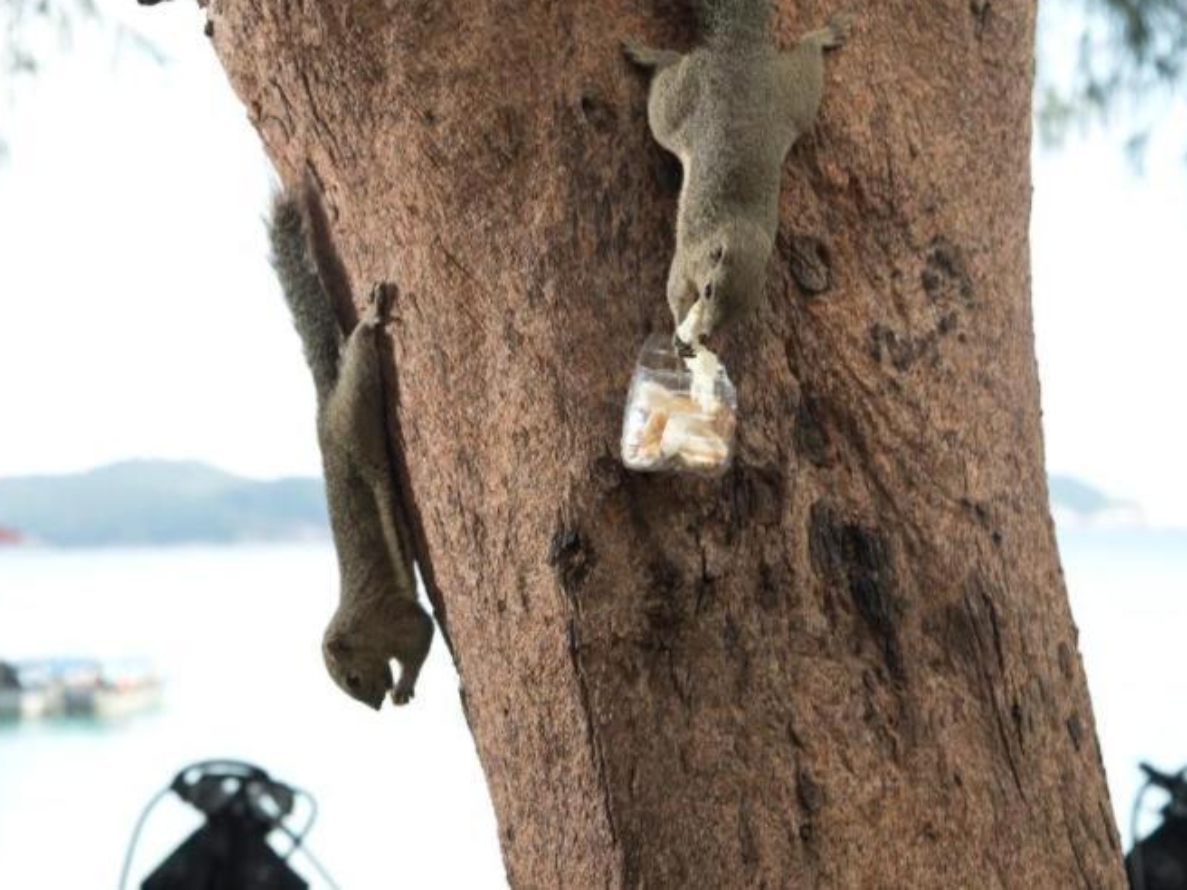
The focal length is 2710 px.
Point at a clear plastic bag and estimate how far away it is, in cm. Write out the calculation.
Position in the image: (679, 413)
Endpoints: (670, 337), (684, 473)
Span in pixels = √((684 - 670)² + (473 - 337)²) = 137 px
Actual span ≈ 8.1 cm
Depth = focal length × actual span / span in pixels = 2710 × 8.1 / 137 = 160.2 cm
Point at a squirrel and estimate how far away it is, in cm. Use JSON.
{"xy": [730, 80], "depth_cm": 164.7}
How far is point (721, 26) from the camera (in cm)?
168.9
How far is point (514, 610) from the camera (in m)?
1.72
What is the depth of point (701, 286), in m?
1.61
